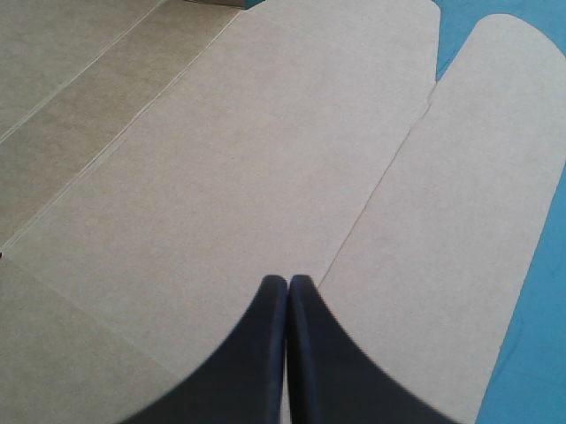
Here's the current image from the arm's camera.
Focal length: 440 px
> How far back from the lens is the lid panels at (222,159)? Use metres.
Approximately 0.317m
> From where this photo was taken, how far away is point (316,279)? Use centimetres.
Approximately 26.2cm
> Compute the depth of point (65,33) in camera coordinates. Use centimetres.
Approximately 40.9cm
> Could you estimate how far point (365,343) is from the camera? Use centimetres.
Approximately 24.0cm
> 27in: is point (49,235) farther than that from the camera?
No
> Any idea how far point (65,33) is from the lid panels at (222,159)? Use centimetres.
Approximately 22.1cm
